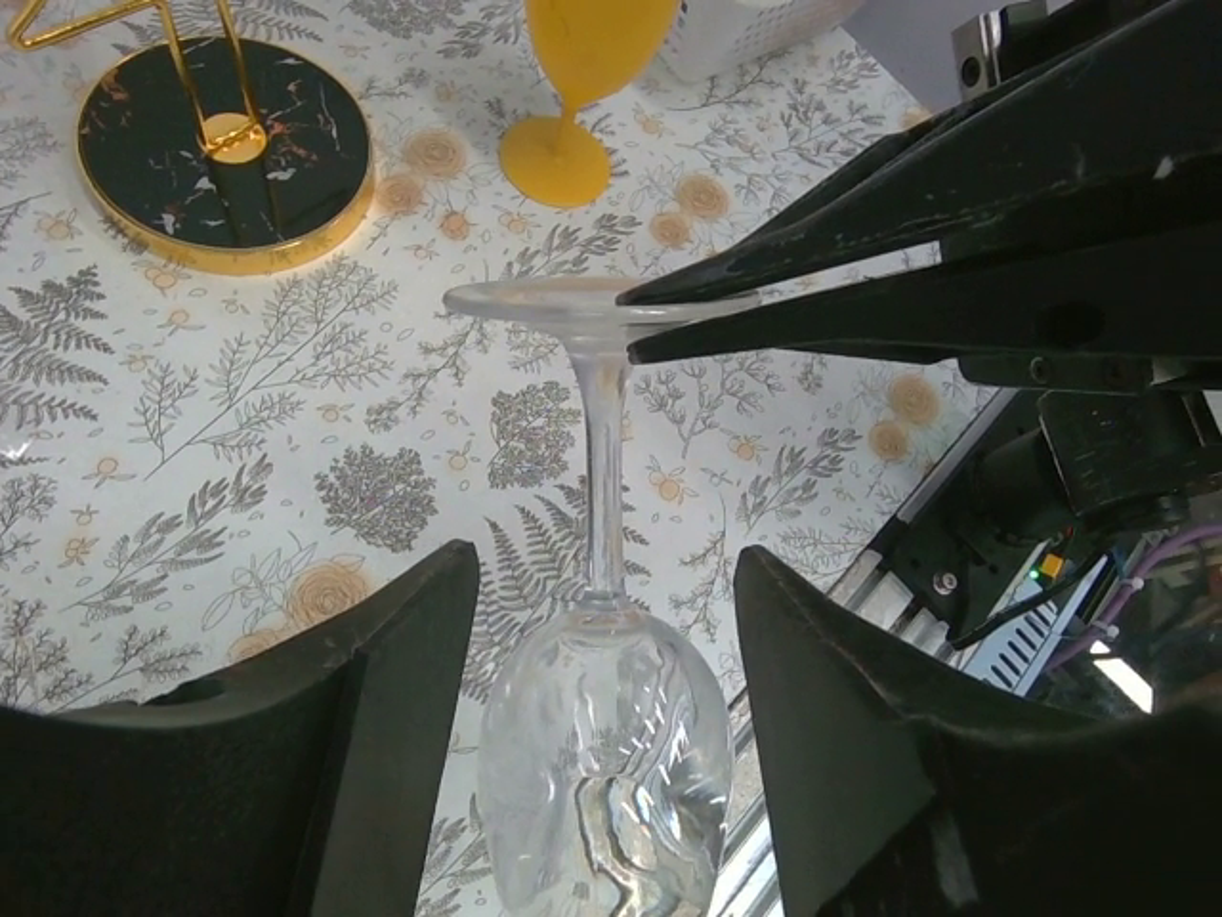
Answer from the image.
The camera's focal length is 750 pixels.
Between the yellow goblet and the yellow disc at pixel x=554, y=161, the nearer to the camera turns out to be the yellow goblet.
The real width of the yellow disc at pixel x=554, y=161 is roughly 74mm.
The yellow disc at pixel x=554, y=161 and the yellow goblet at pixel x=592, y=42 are 128mm apart.
